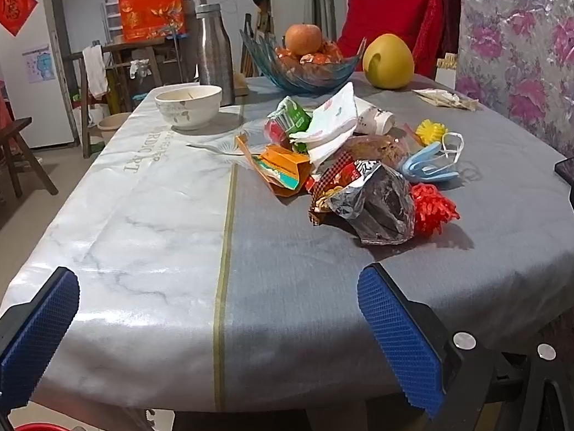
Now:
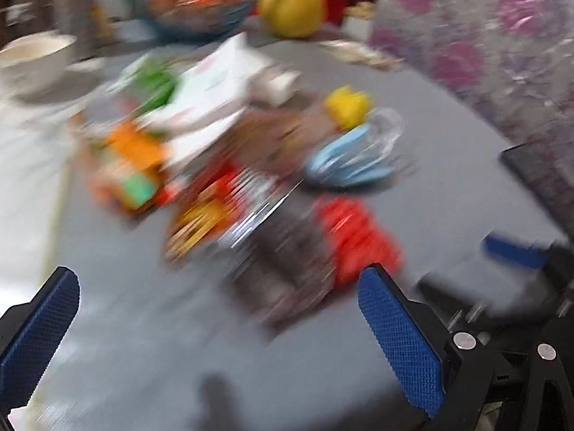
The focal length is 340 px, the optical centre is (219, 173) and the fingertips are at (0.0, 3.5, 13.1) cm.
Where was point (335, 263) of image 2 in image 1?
[417, 217]
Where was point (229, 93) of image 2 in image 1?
[346, 116]
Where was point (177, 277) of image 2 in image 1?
[318, 228]
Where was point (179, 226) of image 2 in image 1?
[319, 199]
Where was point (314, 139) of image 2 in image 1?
[404, 152]
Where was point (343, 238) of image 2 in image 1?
[421, 201]
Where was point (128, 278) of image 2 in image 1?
[286, 229]
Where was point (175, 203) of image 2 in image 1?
[315, 187]
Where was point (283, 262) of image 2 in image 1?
[384, 210]
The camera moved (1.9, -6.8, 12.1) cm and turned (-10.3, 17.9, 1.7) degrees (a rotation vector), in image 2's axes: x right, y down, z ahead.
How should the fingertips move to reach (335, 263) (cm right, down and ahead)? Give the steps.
Match in image 1: (417, 217)
Lens distortion: large, but it has little effect on this depth
With the camera's turn undone = (417, 217) rotated by (10.3, -17.9, -1.7) degrees = (293, 150)
Disparity in y = 150 - 263 = -113 px
Pixels from centre = 150 - 173 = -23 px
Depth = (focal length * move down - pixels from centre * move ahead) / disparity = (340 * (-6.8) - (-23) * 12.1) / (-113) = (-2312 - (-278.3)) / (-113) = -2033.7 / (-113) = 18.0 cm
Right of the camera ~ 6.6 cm
Down from the camera ~ 5.1 cm
From the fingertips = (right, down, depth) - fingertips = (6.6, 5.1, 18.0) - (0.0, 3.5, 13.1) = (6.6, 1.6, 4.9) cm
Between the fingers? no
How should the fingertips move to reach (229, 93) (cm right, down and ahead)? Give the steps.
Match in image 1: (346, 116)
Lens distortion: too large to triangulate
Estimated depth ~ 21.4 cm
Right of the camera ~ 0.7 cm
Down from the camera ~ -5.2 cm
From the fingertips = (right, down, depth) - fingertips = (0.7, -5.2, 21.4) - (0.0, 3.5, 13.1) = (0.7, -8.7, 8.3) cm
Between the fingers? no
